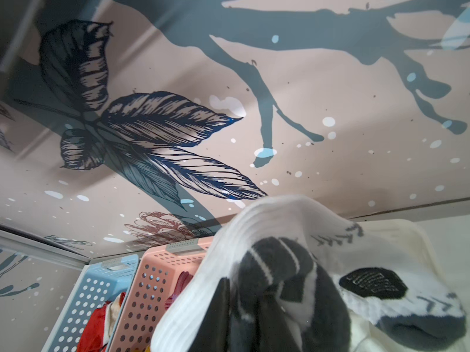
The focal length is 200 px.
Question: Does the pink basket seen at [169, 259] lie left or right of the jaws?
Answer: left

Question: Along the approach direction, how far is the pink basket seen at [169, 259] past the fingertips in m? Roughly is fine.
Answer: 0.22

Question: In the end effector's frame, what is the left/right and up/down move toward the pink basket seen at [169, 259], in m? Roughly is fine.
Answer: left 0.14 / down 0.24

